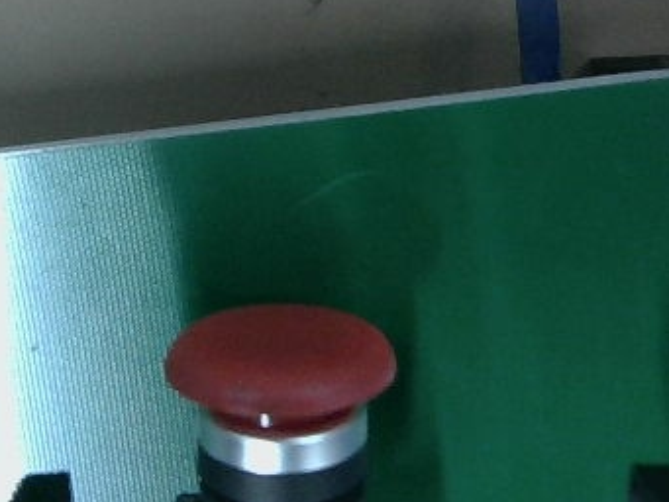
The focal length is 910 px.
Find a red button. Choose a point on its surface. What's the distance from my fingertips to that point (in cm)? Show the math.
Where the fingertips would meet: pixel (343, 489), depth ≈ 16.0 cm
Red button: pixel (283, 367), depth ≈ 15.5 cm
Forward = object depth − fingertip depth = 15.5 − 16.0 = -0.5 cm
Right of the fingertips ≈ -1.1 cm
Down from the fingertips ≈ -2.3 cm
Distance = √(forward² + right² + down²) = √((-0.5)² + (-1.1)² + (-2.3)²) = 2.6 cm
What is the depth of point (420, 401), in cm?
17.8
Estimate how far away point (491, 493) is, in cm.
17.9
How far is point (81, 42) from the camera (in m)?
0.245
